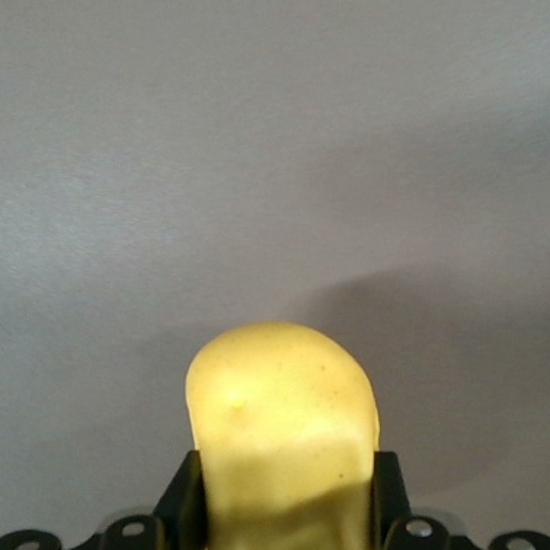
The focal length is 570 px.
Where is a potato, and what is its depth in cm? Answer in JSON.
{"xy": [283, 411], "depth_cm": 13.6}
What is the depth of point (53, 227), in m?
0.22
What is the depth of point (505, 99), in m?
0.21
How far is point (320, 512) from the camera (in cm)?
13.5
